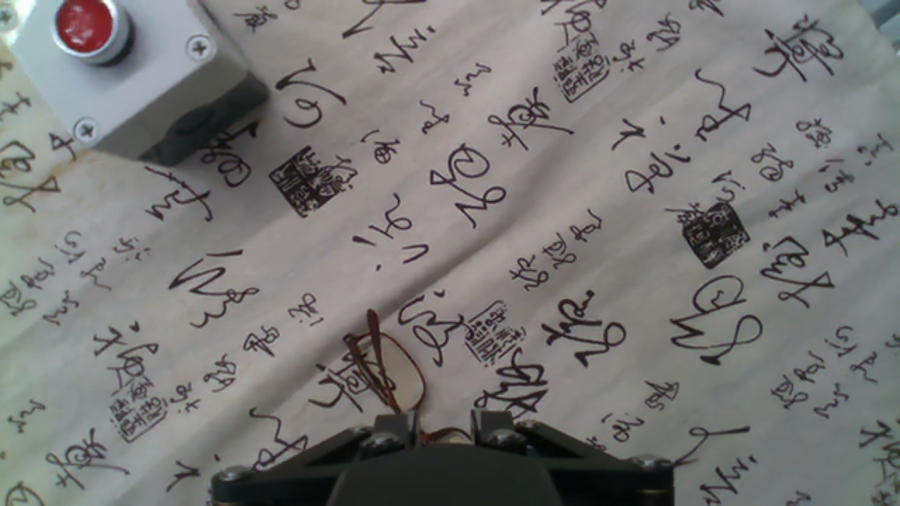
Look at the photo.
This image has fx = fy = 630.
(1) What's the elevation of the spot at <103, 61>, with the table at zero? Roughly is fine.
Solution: 9 cm
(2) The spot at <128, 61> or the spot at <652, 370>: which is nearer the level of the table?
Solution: the spot at <652, 370>
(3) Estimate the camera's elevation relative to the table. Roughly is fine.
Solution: 33 cm
